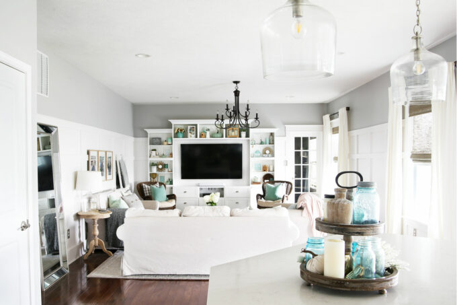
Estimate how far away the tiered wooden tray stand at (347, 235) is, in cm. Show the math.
Endpoints: (299, 270), (398, 270)
Actual span: about 38.8 cm
Span in pixels = 398 - 299 = 99 px
Focal length: about 350 px
Depth = focal length * actual span / span in pixels = 350 * 38.8 / 99 = 137.2 cm
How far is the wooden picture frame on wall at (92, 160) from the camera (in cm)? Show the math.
Endpoints: (92, 149), (92, 171)
Actual span: about 33.8 cm
Span in pixels = 171 - 149 = 22 px
Depth = focal length * actual span / span in pixels = 350 * 33.8 / 22 = 537.7 cm
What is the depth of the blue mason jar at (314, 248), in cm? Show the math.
Endpoints: (308, 237), (308, 261)
Actual span: about 10.5 cm
Span in pixels = 261 - 237 = 24 px
Depth = focal length * actual span / span in pixels = 350 * 10.5 / 24 = 153.1 cm
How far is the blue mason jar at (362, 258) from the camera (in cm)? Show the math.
Endpoints: (364, 238), (364, 278)
Actual span: about 15.6 cm
Span in pixels = 278 - 238 = 40 px
Depth = focal length * actual span / span in pixels = 350 * 15.6 / 40 = 136.5 cm
